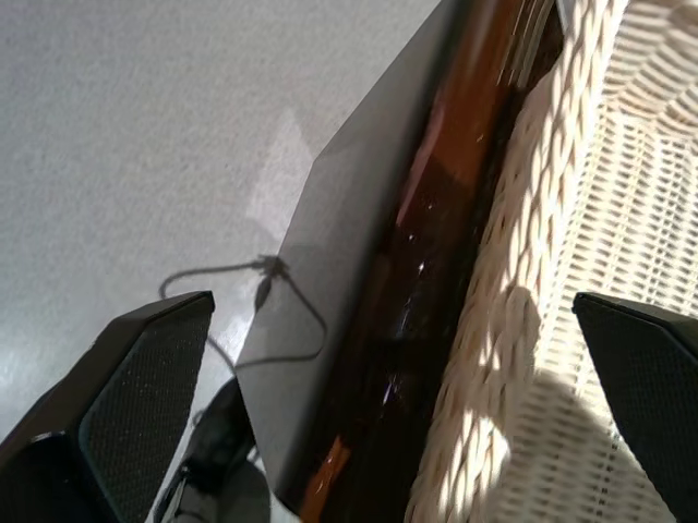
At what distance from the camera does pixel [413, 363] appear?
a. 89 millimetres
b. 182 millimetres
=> b. 182 millimetres
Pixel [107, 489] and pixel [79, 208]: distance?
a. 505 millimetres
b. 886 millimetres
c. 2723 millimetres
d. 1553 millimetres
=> a. 505 millimetres
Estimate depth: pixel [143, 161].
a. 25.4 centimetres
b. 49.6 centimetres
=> b. 49.6 centimetres
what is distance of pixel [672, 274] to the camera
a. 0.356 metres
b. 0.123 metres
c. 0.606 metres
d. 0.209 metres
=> d. 0.209 metres
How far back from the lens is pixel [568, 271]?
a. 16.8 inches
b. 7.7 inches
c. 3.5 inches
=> b. 7.7 inches
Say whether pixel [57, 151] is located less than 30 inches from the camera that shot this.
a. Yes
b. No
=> a. Yes
